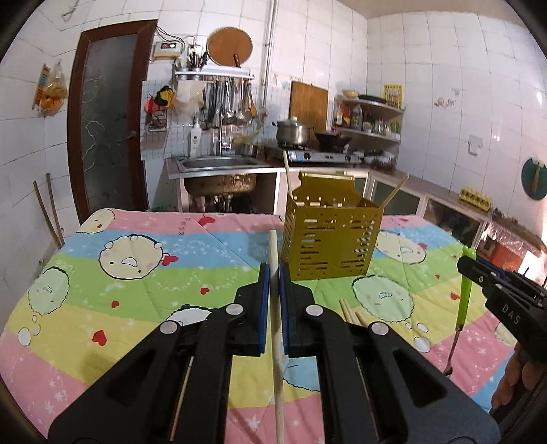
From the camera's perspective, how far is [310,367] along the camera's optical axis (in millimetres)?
190

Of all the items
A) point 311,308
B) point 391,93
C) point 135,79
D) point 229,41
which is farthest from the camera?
point 391,93

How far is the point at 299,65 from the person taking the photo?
1.531 metres

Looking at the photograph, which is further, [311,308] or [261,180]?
[261,180]

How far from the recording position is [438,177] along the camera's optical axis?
4.977 ft

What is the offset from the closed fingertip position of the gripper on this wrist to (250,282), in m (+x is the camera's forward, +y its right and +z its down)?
(0.187, -0.036, 0.066)

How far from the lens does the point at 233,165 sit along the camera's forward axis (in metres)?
1.208

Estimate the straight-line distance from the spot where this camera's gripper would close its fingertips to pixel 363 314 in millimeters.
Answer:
216

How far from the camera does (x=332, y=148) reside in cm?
157.5

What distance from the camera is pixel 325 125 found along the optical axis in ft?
6.223

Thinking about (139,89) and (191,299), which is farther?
(139,89)

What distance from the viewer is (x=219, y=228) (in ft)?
1.491

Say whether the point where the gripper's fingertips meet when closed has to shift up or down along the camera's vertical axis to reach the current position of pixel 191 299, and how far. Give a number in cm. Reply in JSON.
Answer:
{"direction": "down", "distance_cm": 8.3}

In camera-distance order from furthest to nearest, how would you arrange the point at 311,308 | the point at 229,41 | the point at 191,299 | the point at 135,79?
the point at 229,41 > the point at 135,79 > the point at 191,299 > the point at 311,308

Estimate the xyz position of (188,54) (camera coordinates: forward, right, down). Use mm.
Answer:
(1065, -599, -1149)

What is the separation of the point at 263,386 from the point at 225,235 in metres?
0.310

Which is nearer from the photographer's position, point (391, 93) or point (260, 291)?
point (260, 291)

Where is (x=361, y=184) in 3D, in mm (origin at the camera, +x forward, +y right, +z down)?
(1640, 731, -276)

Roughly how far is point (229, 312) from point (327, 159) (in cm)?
148.5

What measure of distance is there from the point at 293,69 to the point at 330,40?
2.119ft

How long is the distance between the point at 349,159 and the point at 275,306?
1649 mm

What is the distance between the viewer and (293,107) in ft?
5.457

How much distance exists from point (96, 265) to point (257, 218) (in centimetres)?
38.1

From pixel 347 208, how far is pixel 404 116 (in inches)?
83.36

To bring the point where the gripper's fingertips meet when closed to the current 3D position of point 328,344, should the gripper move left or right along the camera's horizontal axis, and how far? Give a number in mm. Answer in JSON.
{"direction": "right", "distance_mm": 17}

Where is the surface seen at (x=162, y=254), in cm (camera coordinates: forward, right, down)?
(34.9, -20.6, 6.9)

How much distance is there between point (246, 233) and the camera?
0.444m
